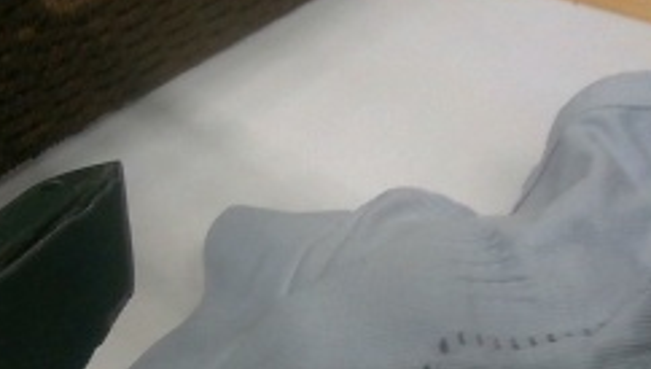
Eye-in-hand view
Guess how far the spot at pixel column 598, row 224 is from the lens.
Approximately 14.0 cm
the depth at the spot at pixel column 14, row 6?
Approximately 28.3 cm
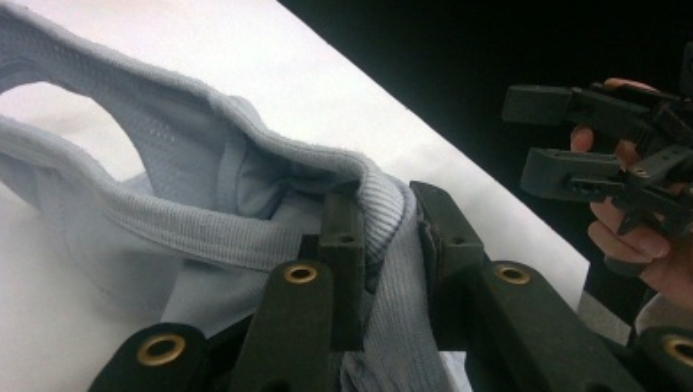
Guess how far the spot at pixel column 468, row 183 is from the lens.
Approximately 38.8 cm
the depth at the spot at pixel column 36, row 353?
Approximately 16.4 cm
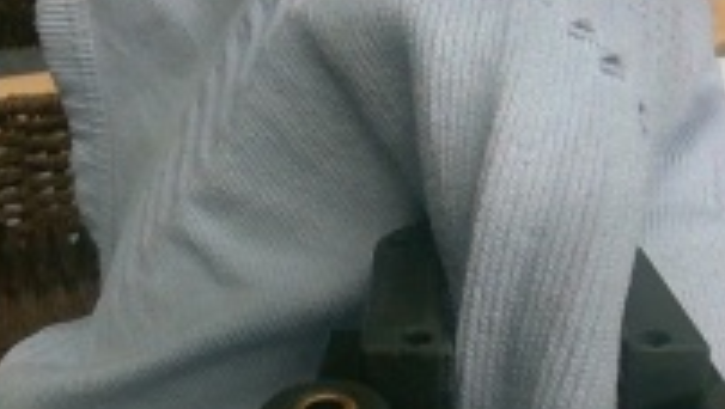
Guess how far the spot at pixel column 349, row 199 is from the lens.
Approximately 10.6 cm
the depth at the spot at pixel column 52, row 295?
Approximately 31.7 cm
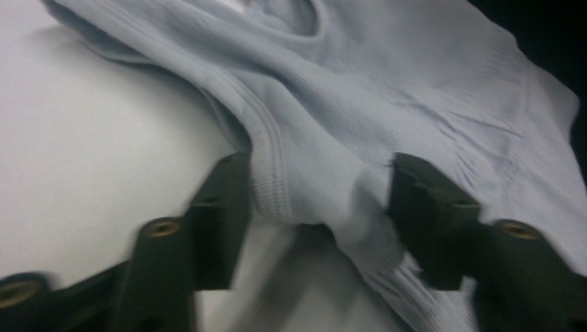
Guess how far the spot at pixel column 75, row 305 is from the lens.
Approximately 5.6 cm
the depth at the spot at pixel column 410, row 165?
Approximately 9.2 cm
